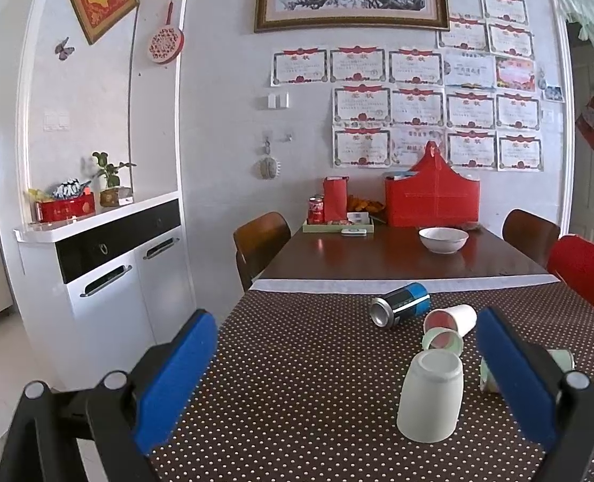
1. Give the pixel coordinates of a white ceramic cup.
(430, 396)
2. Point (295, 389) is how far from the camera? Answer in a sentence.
I'd estimate 0.46m.
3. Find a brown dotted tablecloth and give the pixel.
(298, 396)
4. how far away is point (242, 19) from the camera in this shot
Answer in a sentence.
It's roughly 1.39m from the lens.
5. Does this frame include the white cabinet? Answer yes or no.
Yes
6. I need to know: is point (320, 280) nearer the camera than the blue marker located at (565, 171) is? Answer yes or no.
I don't see the blue marker anywhere in the frame.
